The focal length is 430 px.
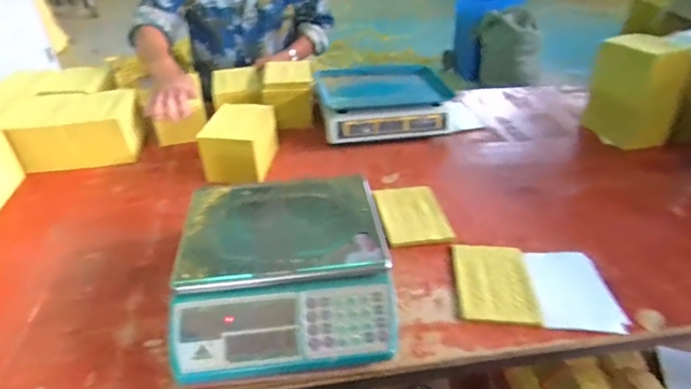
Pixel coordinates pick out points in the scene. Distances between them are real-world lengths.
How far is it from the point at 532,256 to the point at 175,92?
2.734 ft

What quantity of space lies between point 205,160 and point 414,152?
0.471 m

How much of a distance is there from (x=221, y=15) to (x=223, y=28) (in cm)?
4.0

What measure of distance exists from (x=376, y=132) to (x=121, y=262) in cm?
59.2

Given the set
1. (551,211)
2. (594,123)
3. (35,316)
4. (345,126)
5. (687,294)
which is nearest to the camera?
(35,316)

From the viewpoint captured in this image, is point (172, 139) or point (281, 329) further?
point (172, 139)

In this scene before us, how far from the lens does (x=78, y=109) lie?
93.2 centimetres

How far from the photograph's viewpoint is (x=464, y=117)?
1161 millimetres

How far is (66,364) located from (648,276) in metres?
0.935

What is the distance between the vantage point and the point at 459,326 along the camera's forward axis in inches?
24.74

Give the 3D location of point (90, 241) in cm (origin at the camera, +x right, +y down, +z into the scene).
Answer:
(-45.0, 8.4, 75.3)

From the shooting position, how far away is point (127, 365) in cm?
57.6

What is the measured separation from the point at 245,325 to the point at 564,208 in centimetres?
67.9

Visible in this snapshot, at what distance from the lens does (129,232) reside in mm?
781

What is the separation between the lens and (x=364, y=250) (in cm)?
60.8

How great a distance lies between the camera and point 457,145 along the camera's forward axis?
106.9cm

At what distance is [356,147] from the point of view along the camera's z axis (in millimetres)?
1015

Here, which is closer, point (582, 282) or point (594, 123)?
point (582, 282)

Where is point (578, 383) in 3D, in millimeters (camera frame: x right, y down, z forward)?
(486, 393, 889)

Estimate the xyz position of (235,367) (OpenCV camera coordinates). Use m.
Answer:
(-0.139, 0.219, 0.539)

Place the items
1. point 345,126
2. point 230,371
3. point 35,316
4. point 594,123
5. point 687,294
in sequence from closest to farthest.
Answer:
1. point 230,371
2. point 35,316
3. point 687,294
4. point 345,126
5. point 594,123

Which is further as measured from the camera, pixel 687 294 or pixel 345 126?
pixel 345 126

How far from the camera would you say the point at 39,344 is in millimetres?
594
